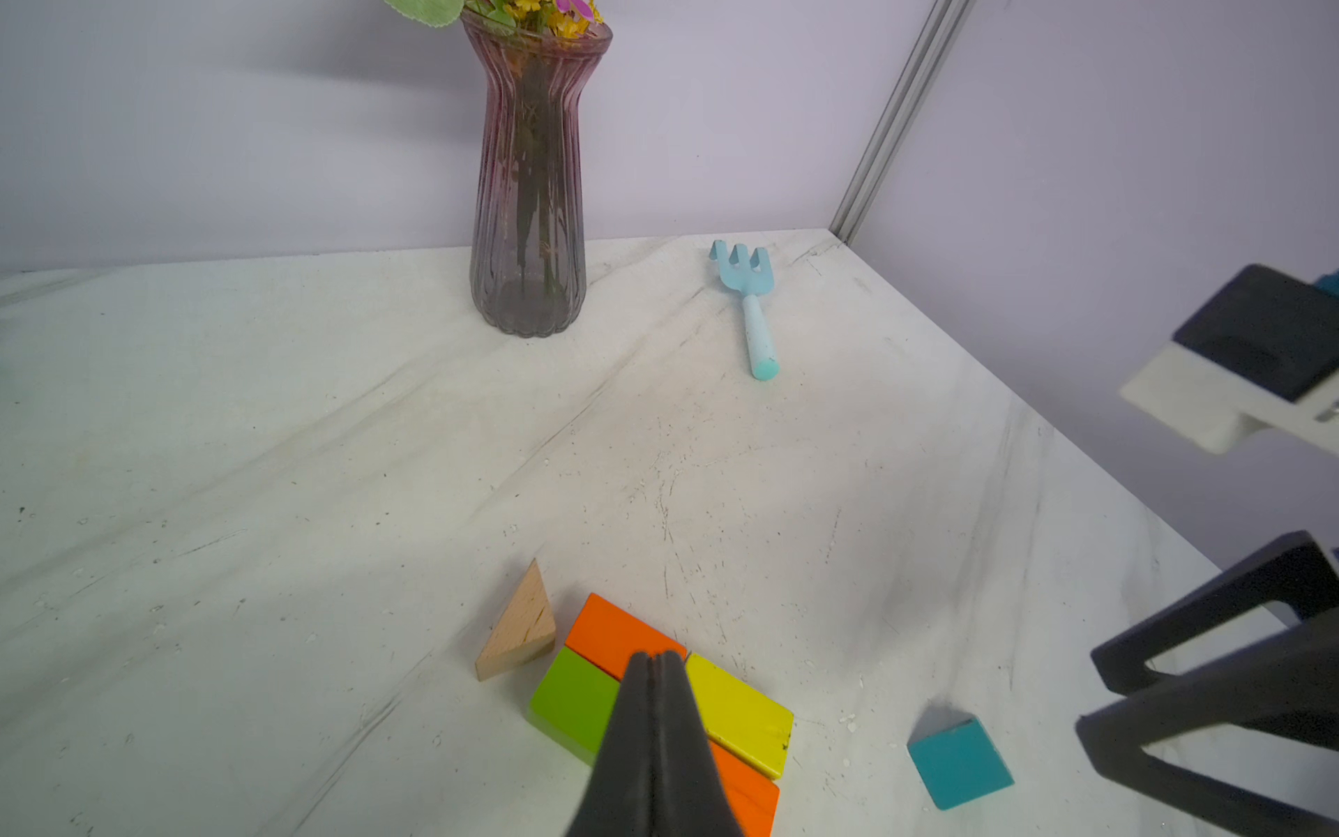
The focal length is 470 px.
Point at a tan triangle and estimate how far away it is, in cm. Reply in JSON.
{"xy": [523, 637], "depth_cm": 23.8}
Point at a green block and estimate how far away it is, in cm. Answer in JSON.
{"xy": [574, 699], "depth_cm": 22.5}
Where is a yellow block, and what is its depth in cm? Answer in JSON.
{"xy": [746, 722], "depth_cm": 23.5}
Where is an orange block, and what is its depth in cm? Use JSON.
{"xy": [611, 635], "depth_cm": 24.7}
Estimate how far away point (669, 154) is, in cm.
55.7
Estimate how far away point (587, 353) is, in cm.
42.9
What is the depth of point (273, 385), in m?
0.34
